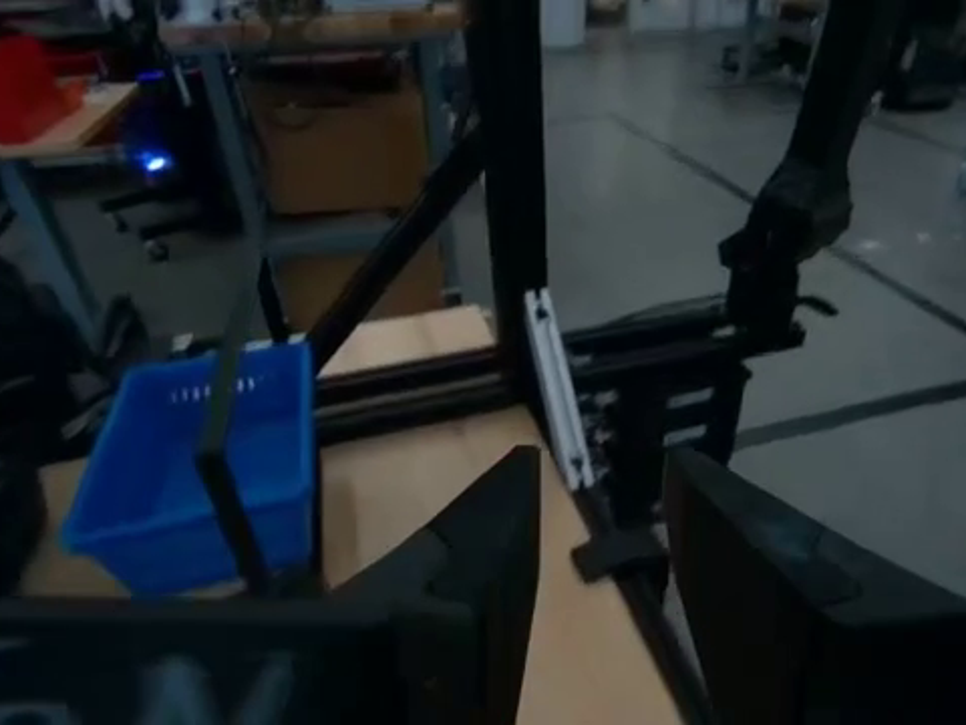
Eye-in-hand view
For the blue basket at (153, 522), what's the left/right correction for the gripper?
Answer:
Looks like 20.9 cm left.
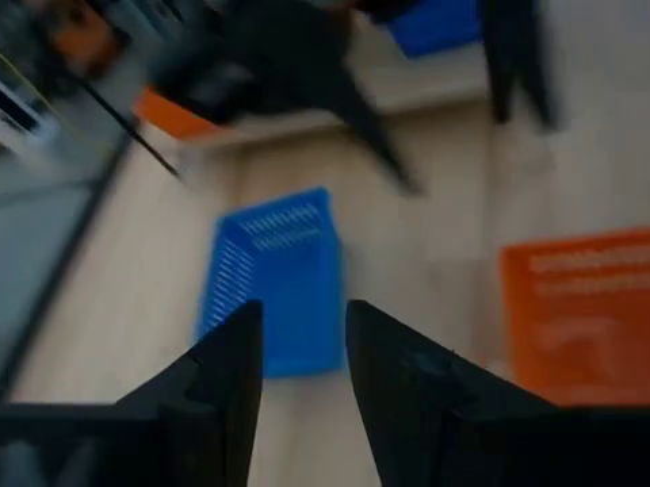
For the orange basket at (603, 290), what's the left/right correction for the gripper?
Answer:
Looks like 19.8 cm right.
